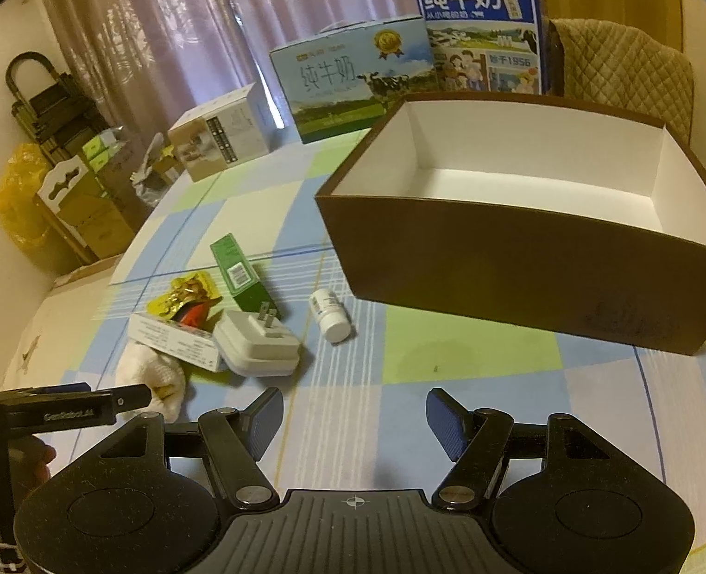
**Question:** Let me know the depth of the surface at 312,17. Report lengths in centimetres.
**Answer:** Somewhere near 115.0 cm.

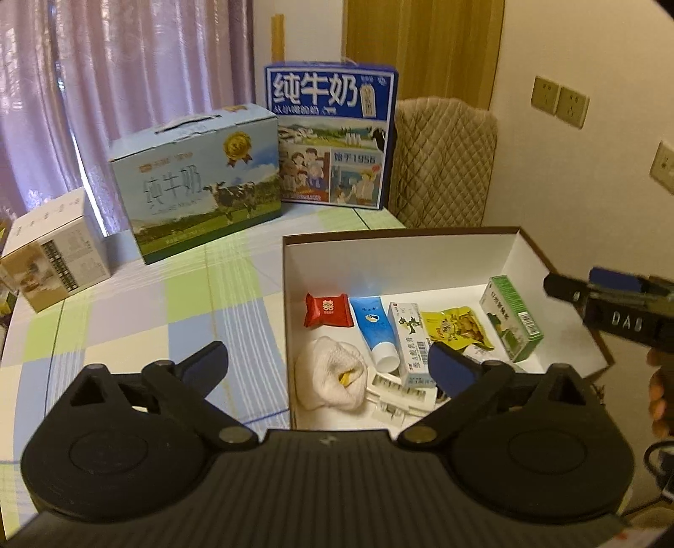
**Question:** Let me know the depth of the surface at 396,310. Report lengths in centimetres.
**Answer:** Somewhere near 39.2 cm.

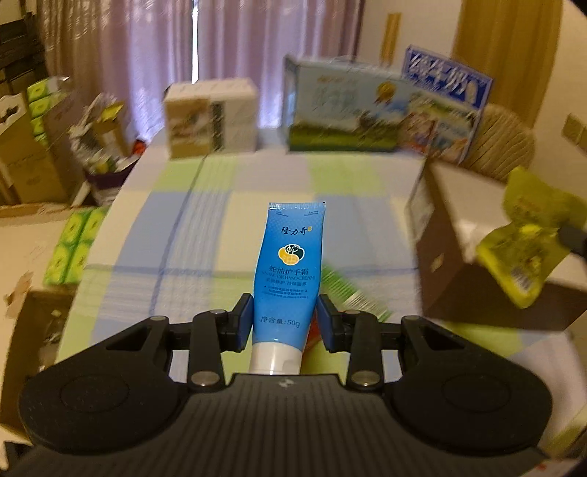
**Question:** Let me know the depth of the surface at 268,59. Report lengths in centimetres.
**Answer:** Somewhere near 124.2 cm.

